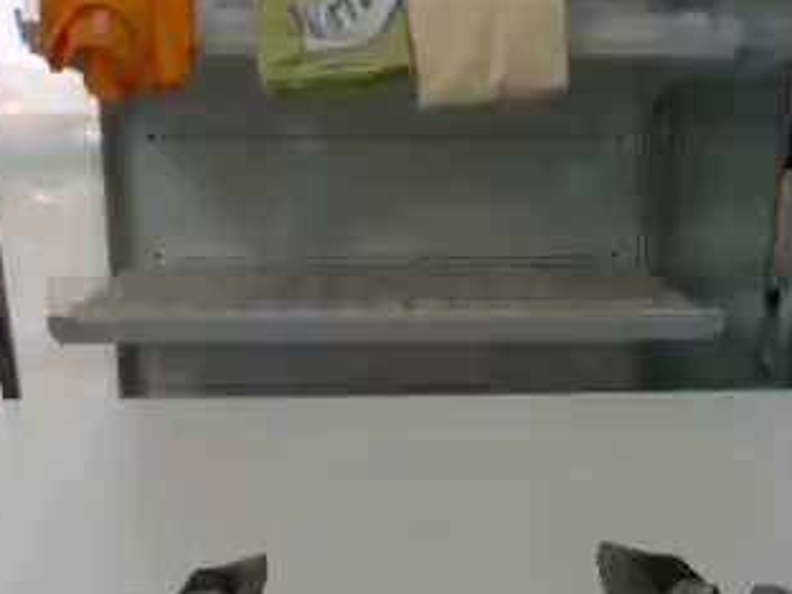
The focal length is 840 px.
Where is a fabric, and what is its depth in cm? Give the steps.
Position in the image: (491, 8)
Opposite edges: (413, 41), (565, 29)
Span in pixels = √((565 − 413)² + (41 − 29)²) = 152 px
True span ≈ 18.6 cm
Depth = focal length × true span / span in pixels = 840 × 18.6 / 152 = 102.8 cm
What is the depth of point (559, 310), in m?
1.133
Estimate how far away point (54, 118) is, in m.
1.570
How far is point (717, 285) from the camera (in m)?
1.176
